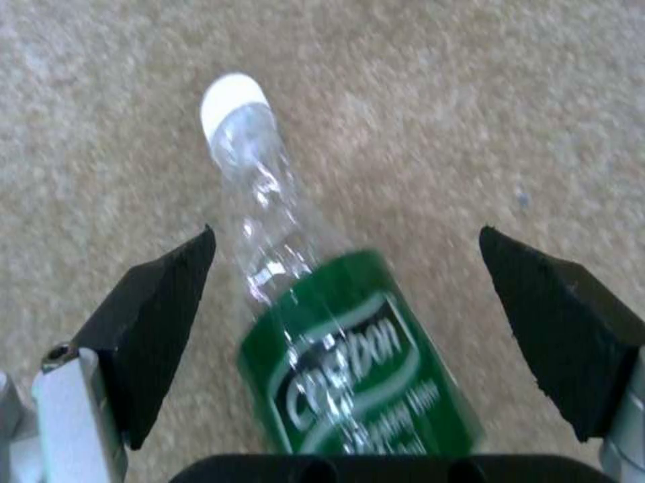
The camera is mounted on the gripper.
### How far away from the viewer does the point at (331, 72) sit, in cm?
It's 20.1 centimeters away.

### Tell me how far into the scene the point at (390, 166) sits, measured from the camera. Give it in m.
Its depth is about 0.182 meters.

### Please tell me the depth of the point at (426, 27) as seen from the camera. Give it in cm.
Somewhere near 21.7 centimeters.

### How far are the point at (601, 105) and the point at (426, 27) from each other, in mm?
Around 115 millimeters, point to point.

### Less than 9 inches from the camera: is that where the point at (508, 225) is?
yes

